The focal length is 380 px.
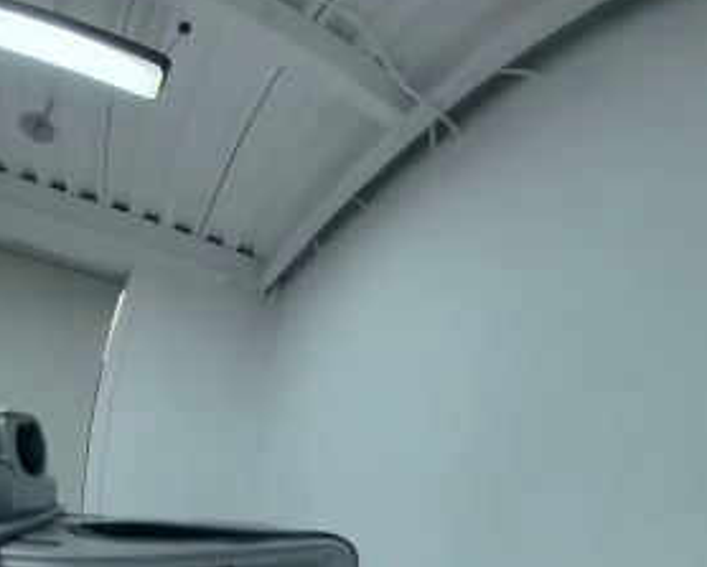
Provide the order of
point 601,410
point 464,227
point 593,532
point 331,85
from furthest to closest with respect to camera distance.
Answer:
point 331,85, point 464,227, point 601,410, point 593,532

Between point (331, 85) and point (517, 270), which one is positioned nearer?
point (517, 270)

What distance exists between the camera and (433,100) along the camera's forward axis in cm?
153.6

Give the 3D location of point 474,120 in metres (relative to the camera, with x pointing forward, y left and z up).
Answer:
(1.540, -0.439, 0.679)

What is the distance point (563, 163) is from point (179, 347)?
8.398ft

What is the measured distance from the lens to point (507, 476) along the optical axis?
727 mm

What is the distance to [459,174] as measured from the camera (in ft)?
4.78

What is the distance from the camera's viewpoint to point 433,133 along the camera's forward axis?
1701 mm

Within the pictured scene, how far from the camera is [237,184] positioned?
8.188 feet

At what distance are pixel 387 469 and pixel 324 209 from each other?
148.8cm

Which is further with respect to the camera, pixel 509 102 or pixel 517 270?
pixel 509 102

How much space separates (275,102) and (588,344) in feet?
5.95

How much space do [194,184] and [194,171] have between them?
0.12 m

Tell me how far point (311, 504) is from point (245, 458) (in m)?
1.10

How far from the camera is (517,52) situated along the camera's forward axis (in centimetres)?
125.7

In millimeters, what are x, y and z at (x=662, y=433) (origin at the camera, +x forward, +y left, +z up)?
(465, -506, -236)

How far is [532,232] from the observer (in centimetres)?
97.0

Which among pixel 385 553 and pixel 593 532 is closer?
pixel 593 532

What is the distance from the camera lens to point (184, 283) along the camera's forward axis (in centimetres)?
293.6

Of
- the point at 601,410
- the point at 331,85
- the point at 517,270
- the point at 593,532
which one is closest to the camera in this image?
the point at 593,532

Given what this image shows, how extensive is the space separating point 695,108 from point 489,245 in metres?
0.66

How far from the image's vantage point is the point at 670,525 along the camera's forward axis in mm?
382

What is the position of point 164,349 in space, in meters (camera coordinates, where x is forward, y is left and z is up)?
(2.674, 1.273, -0.376)
